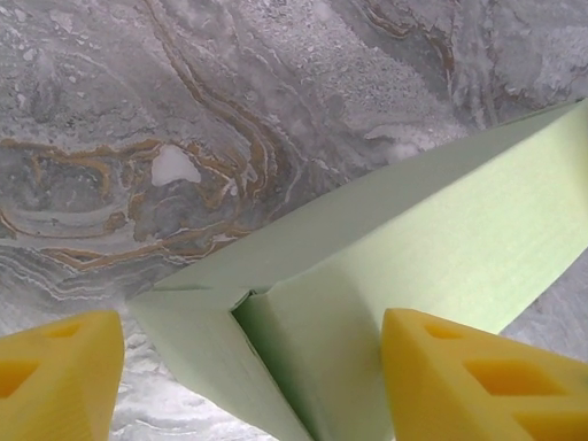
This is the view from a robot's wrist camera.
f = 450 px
How far should the hand move laterally to line up with the paper box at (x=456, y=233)?
right by 2.1 inches

Determine the vertical component, in the gripper camera image, of the paper box's offset from the gripper's pointing line.
up by 0.3 inches

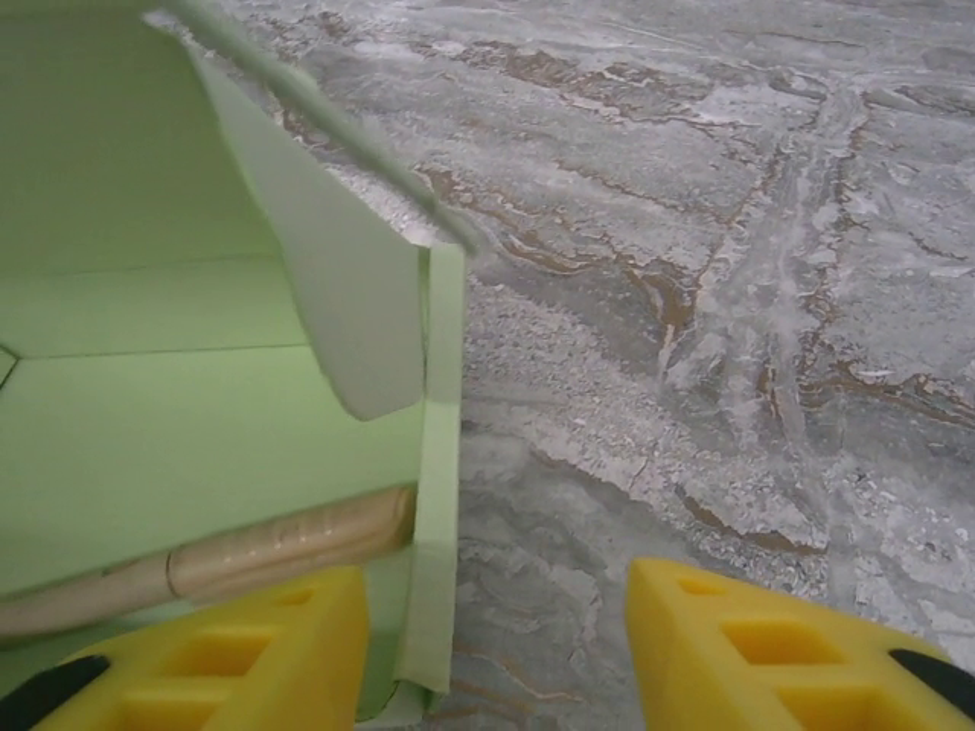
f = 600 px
How far should the hand move laterally to line up with the smooth pale-green paper box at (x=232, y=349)?
left by 3.2 inches

